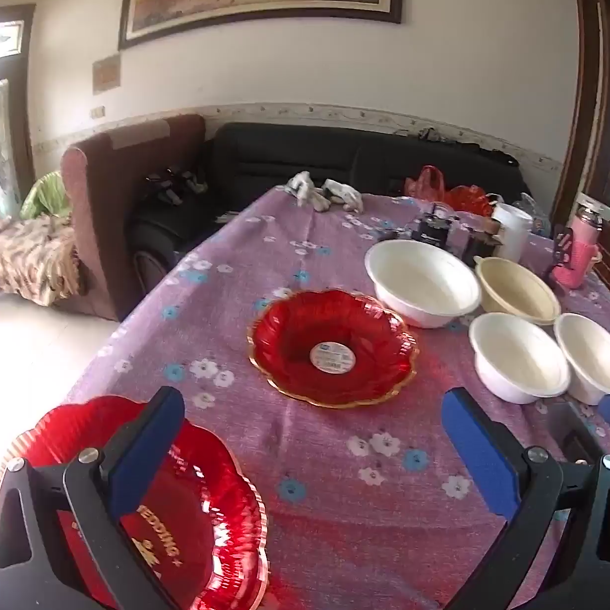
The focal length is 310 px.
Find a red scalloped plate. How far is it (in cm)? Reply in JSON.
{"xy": [378, 364], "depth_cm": 30.3}
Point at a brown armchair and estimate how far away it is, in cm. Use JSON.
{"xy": [103, 170], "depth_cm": 94.6}
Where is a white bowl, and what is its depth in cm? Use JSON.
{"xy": [425, 284], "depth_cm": 41.5}
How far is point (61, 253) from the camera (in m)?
1.132
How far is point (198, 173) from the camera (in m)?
1.505
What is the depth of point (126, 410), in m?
0.188
